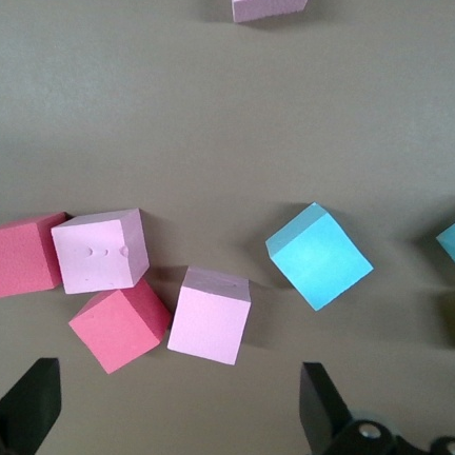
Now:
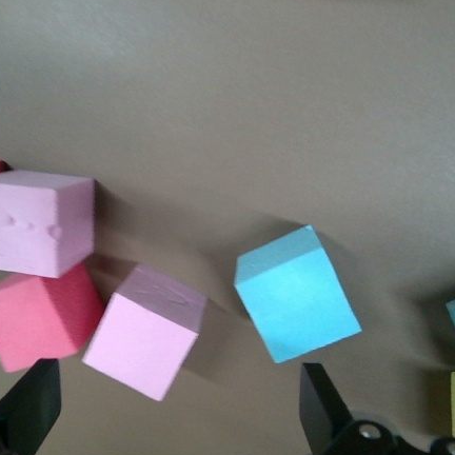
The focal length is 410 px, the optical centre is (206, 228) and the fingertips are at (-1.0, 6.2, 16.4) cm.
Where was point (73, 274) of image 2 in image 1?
[140, 285]
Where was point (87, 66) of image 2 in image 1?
[116, 124]
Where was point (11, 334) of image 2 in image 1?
[105, 341]
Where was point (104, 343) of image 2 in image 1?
[182, 329]
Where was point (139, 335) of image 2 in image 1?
[206, 314]
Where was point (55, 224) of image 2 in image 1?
[124, 246]
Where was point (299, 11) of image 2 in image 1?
[265, 46]
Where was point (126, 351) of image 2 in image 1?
[200, 330]
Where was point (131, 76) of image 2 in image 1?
[151, 123]
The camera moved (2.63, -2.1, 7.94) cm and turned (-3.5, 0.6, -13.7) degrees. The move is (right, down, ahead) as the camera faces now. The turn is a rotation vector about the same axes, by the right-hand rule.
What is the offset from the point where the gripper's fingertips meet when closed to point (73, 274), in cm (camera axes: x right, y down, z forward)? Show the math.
In image 1: (140, 285)
Lens distortion: small
Without the rotation = (140, 285) rotated by (3.5, -0.6, 13.7) degrees = (127, 242)
Shift in x = 127 − 73 = 54 px
Pixels from centre = 127 − 206 = -79 px
Depth = (focal length × move right − pixels from centre × move ahead) / shift = (410 × 2.63 − (-79) × 7.94) / 54 = (1078.3 − (-627.26)) / 54 = 1705.56 / 54 = 31.6 cm
Right of the camera = (x − centre x) × depth / focal length = (73 − 206) × 31.6 / 410 = -10.3 cm
Down from the camera = (y − centre y) × depth / focal length = (274 − 228) × 31.6 / 410 = 3.5 cm
Offset = (right, down, depth) − fingertips = (-10.3, 3.5, 31.6) − (-1.0, 6.2, 16.4) = (-9.3, -2.7, 15.2) cm
If I closed now, would that point be between the fingertips? no
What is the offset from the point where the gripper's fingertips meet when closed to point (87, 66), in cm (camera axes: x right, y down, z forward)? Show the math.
In image 1: (116, 124)
Lens distortion: small
Without the rotation = (116, 124) rotated by (3.5, -0.6, 13.7) degrees = (141, 77)
Shift in x = 141 − 87 = 54 px
Pixels from centre = 141 − 206 = -65 px
Depth = (focal length × move right − pixels from centre × move ahead) / shift = (410 × 2.63 − (-65) × 7.94) / 54 = (1078.3 − (-516.1)) / 54 = 1594.4 / 54 = 29.5 cm
Right of the camera = (x − centre x) × depth / focal length = (87 − 206) × 29.5 / 410 = -8.6 cm
Down from the camera = (y − centre y) × depth / focal length = (66 − 228) × 29.5 / 410 = -11.7 cm
Offset = (right, down, depth) − fingertips = (-8.6, -11.7, 29.5) − (-1.0, 6.2, 16.4) = (-7.6, -17.9, 13.1) cm
If I closed now, would that point be between the fingertips? no
